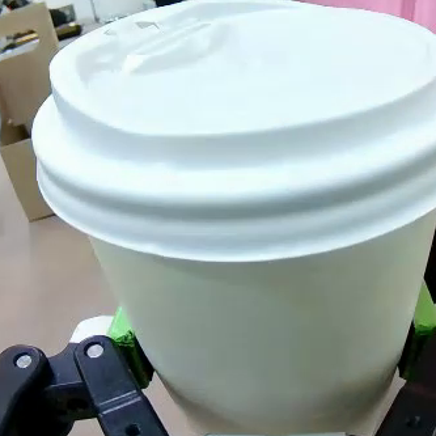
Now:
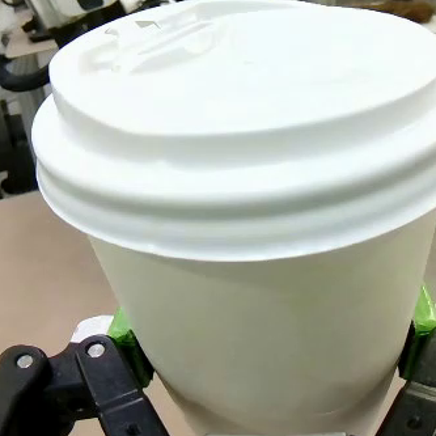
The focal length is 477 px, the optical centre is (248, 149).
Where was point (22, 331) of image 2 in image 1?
out of view
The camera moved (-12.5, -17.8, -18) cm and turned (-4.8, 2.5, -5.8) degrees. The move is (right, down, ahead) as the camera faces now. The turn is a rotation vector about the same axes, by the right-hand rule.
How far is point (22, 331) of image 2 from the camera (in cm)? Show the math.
In image 1: out of view, so can't triangulate
Estimated depth ≈ 57.4 cm
